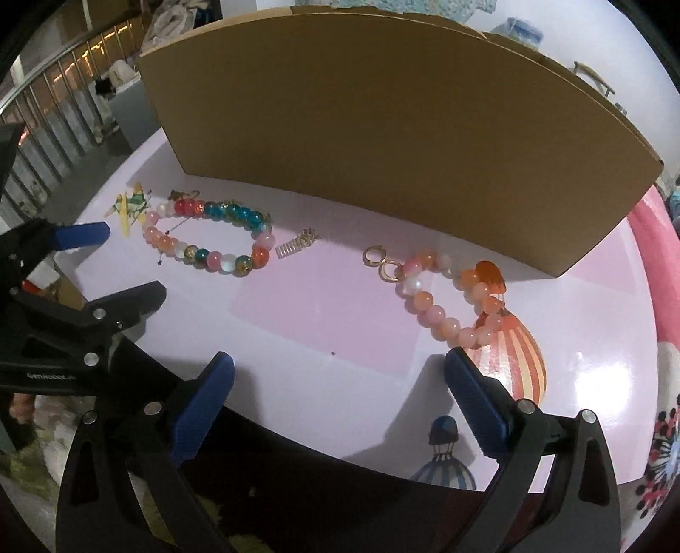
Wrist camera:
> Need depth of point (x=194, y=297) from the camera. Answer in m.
I'd say 0.131 meters.
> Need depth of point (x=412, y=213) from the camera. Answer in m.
I'd say 0.143 meters.
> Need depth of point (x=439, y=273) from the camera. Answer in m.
I'd say 0.135 meters.
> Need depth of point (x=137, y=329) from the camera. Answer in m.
I'd say 0.122 meters.
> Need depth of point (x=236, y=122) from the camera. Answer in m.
I'd say 0.120 meters.
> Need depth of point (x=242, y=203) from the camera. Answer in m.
I'd say 0.161 meters.
